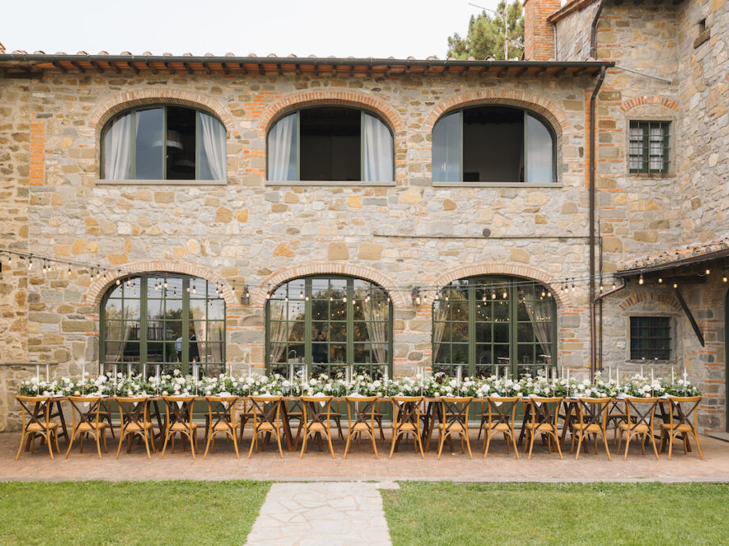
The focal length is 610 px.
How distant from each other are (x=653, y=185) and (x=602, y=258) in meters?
1.50

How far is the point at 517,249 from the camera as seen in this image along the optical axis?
1005cm

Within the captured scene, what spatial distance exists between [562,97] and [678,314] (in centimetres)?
403

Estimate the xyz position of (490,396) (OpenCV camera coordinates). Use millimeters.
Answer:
(1613, 1584, 7889)

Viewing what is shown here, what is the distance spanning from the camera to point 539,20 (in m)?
11.9

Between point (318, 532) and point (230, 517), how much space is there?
86 cm

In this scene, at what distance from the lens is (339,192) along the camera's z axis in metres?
9.99

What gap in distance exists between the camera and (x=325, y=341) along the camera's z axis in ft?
32.9

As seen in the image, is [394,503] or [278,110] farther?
[278,110]

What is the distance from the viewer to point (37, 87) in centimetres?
973

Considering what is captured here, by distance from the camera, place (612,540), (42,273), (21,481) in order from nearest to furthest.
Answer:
(612,540) < (21,481) < (42,273)

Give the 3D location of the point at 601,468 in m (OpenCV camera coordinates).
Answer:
(2.85, 2.36, 7.41)

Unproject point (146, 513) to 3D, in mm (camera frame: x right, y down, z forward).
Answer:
(-2001, 2206, 5572)

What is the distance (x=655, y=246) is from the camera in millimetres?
10137

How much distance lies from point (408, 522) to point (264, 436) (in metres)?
3.40

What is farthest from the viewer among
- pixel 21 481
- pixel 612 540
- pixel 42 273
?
pixel 42 273

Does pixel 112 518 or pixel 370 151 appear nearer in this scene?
pixel 112 518

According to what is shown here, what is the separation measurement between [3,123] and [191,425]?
19.4 ft

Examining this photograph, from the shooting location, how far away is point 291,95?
32.6 feet

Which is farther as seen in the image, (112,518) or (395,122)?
(395,122)

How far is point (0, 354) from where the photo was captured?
951cm

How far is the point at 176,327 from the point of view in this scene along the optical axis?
9915 mm

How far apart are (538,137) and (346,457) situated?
6232mm
